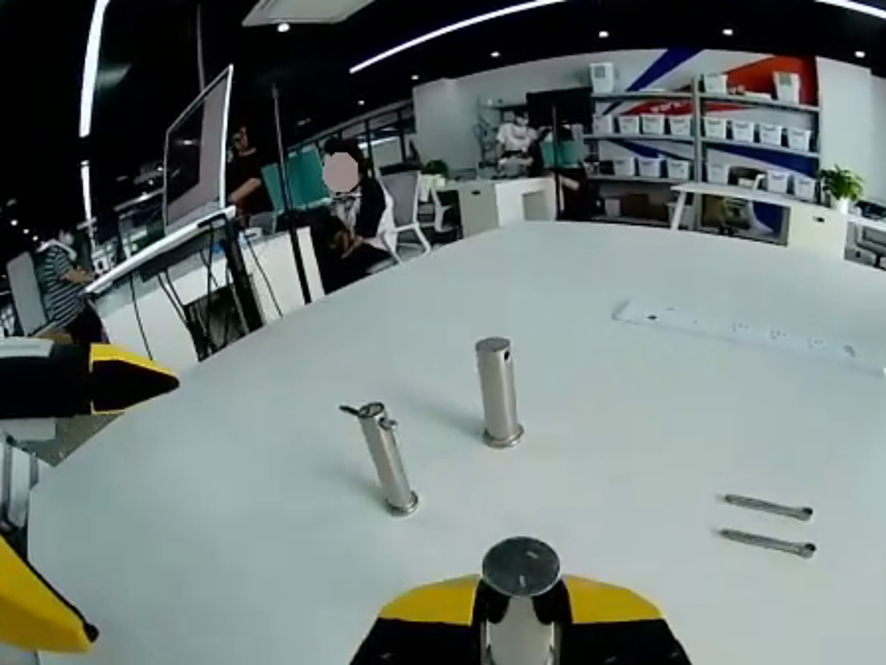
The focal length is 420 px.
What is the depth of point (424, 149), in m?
5.435
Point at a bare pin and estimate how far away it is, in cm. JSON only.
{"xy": [497, 390], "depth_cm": 23.8}
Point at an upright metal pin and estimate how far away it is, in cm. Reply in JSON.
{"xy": [523, 628], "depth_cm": 10.4}
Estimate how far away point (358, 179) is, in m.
1.989
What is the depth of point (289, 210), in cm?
156.6
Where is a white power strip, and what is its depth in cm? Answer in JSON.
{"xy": [750, 333], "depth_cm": 36.4}
